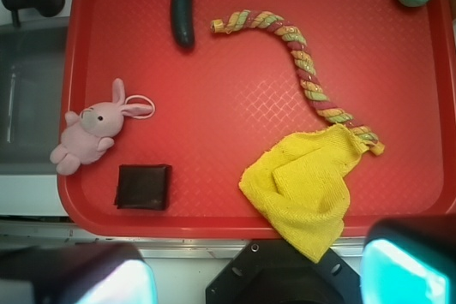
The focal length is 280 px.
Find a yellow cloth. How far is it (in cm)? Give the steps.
Location: (294, 184)
Endpoints: (272, 225), (359, 139)
Apparent size = sqrt((359 - 272)^2 + (225 - 139)^2) = 122 px
Physical size: about 11.4 cm
Distance from the camera = focal length * physical size / apparent size = 280 * 11.4 / 122 = 26.2 cm
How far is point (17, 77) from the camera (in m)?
0.30
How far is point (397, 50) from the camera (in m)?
0.30
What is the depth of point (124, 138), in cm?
28.8
